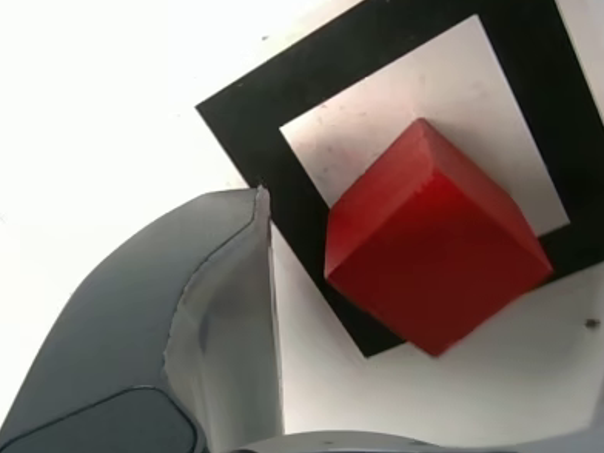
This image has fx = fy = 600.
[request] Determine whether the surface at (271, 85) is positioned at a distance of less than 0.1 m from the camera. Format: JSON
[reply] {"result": false}
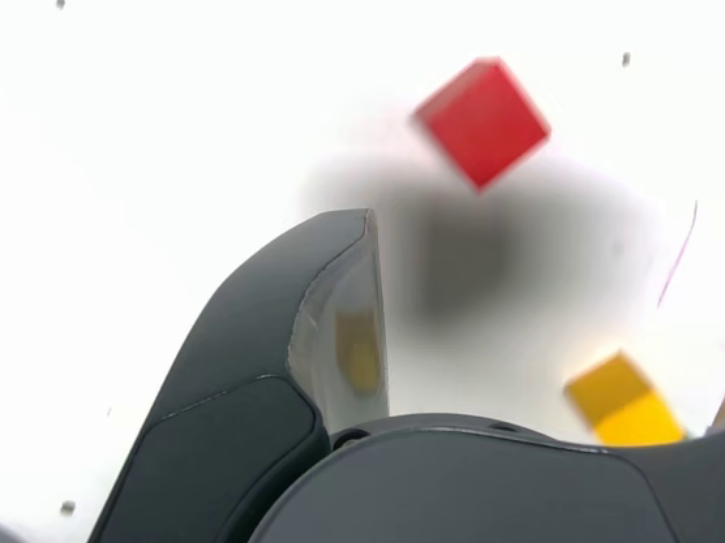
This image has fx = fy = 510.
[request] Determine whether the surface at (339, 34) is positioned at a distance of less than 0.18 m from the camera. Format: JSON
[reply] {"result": false}
